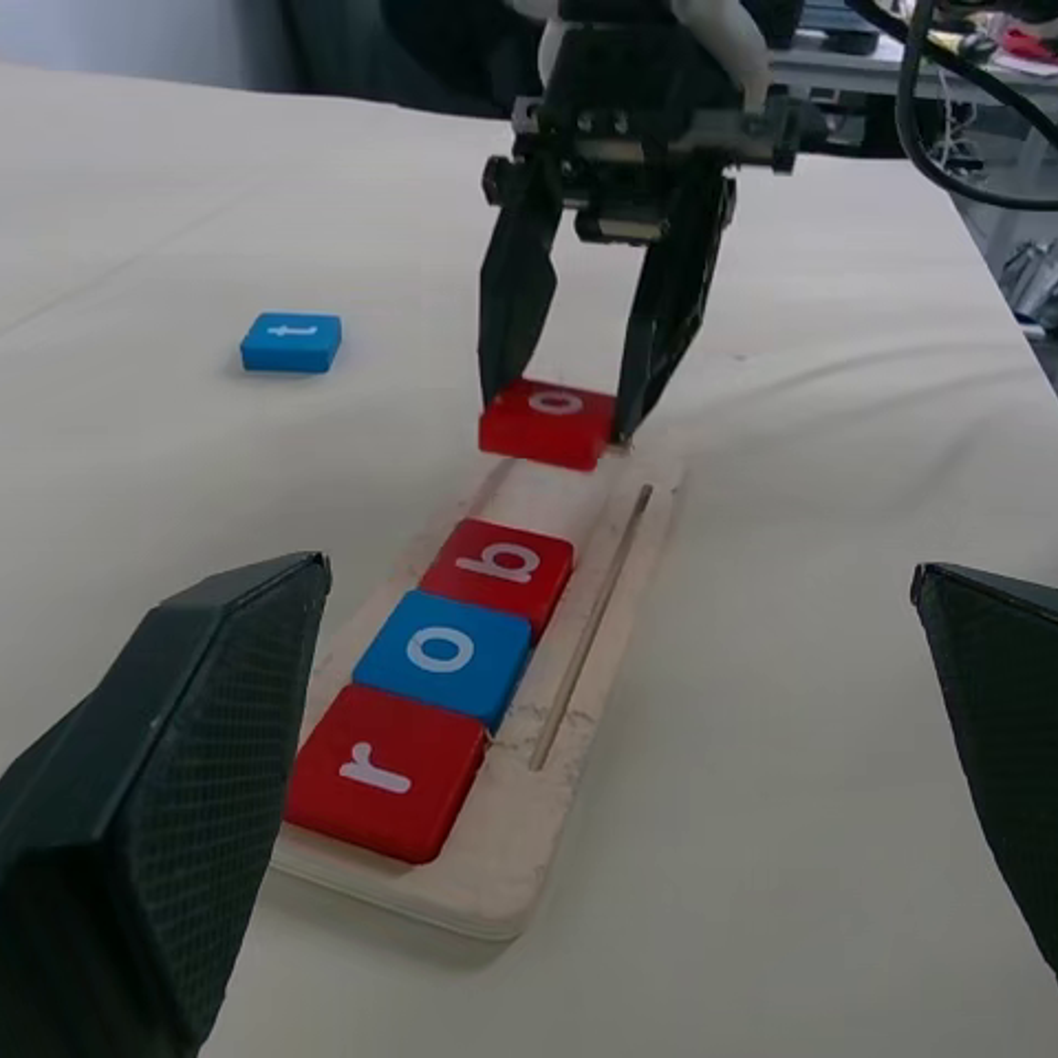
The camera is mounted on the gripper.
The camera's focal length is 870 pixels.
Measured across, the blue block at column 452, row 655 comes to 1.2 in.
